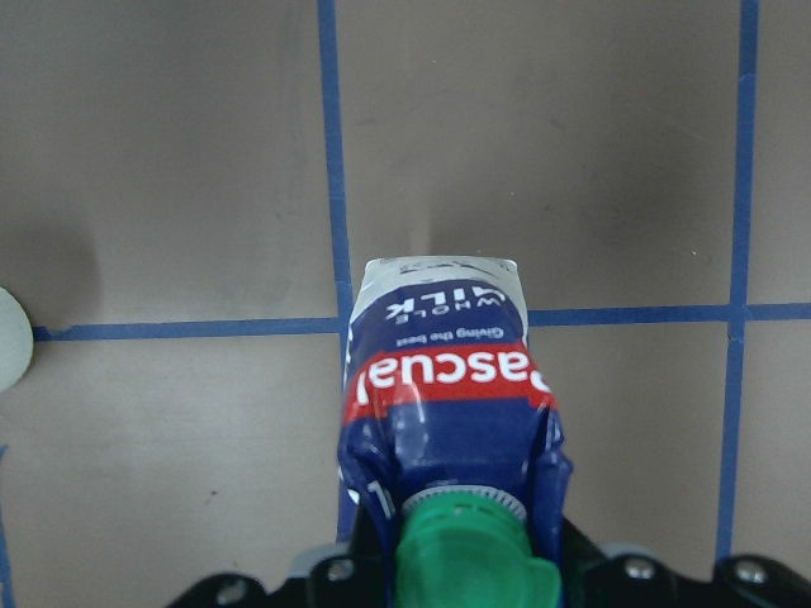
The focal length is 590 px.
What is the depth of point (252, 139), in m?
0.348
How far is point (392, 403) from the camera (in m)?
0.154
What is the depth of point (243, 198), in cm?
35.4
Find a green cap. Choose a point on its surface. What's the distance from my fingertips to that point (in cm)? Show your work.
Where the fingertips would meet: at (451, 516), depth ~ 16.0 cm
Green cap: at (463, 550), depth ~ 12.5 cm
Forward = object depth - fingertip depth = 12.5 - 16.0 = -3.5 cm
Right of the fingertips ~ 0.0 cm
Down from the fingertips ~ -0.5 cm
Straight-line distance = sqrt(forward**2 + right**2 + down**2) = sqrt((-3.5)**2 + 0.0**2 + (-0.5)**2) = 3.5 cm
